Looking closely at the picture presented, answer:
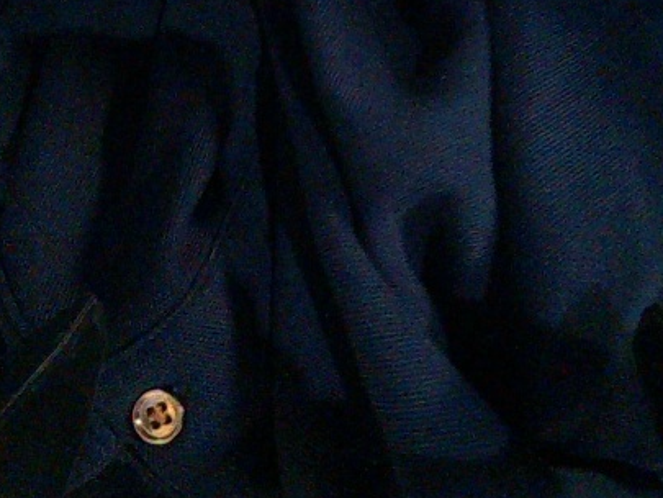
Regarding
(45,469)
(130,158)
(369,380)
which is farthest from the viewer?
(130,158)

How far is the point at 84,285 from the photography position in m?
0.13

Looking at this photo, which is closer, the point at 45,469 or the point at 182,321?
the point at 45,469

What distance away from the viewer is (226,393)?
0.395ft

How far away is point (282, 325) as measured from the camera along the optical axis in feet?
0.40

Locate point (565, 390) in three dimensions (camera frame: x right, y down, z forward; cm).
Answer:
(3.8, 2.3, 11.1)

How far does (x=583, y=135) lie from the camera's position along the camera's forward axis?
0.11 m

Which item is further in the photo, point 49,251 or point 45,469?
point 49,251

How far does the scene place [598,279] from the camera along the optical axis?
0.360 ft

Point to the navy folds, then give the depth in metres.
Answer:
(436, 161), 0.111 metres

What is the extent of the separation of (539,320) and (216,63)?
0.08 m

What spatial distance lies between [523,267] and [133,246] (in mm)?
71

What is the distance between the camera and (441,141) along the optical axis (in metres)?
0.11

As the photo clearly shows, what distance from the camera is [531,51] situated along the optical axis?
0.372 ft

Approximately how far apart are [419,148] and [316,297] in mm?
32

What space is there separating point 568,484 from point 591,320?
27 millimetres

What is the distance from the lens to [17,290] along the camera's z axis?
0.13 metres

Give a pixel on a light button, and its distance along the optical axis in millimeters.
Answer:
(159, 415), 116 millimeters

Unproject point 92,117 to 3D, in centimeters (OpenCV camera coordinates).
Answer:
(-5.3, -2.9, 14.1)
